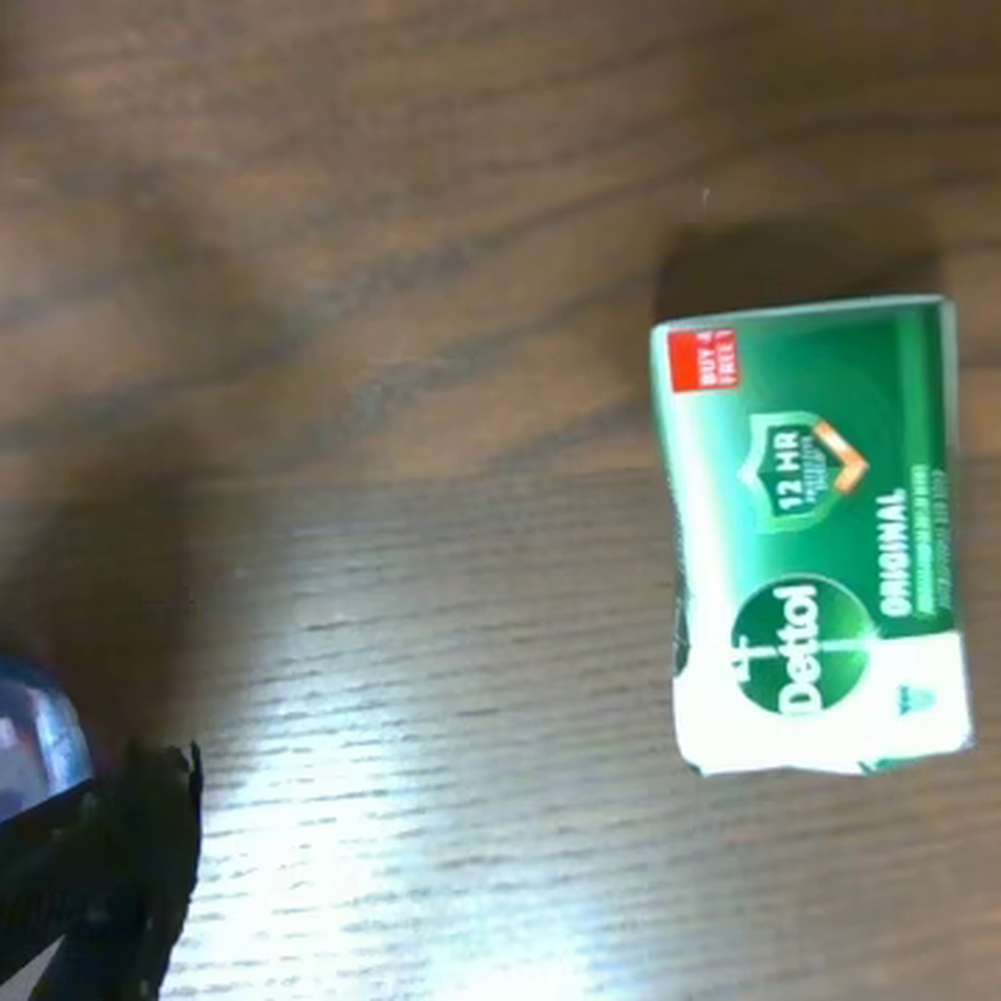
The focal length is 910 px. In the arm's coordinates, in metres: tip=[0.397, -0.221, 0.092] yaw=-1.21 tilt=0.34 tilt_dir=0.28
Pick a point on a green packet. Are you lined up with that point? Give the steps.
Green packet: pixel (804, 390)
Where the gripper would land: (626, 617)
Gap right in the picture: about 0.031 m
Gap up in the picture: about 0.048 m
Picture right, in the arm's axes = (cos(yaw), sin(yaw)) = (cos(-1.21), sin(-1.21)) = (0.353, -0.936)
Picture up, in the arm's axes = (-sin(yaw), cos(yaw)) = (0.936, 0.353)
Move = gap right * picture right + gap up * picture up = 0.031 * (0.353, -0.936) + 0.048 * (0.936, 0.353) = (0.056, -0.012) m
Target = tip + move = (0.397, -0.221) + (0.056, -0.012) = (0.453, -0.233) m
Distance to move = sqrt(0.056^2 + (-0.012)^2) = 0.057 m
Lined up (within 0.02 m)? 0.057 >= 0.02, so no
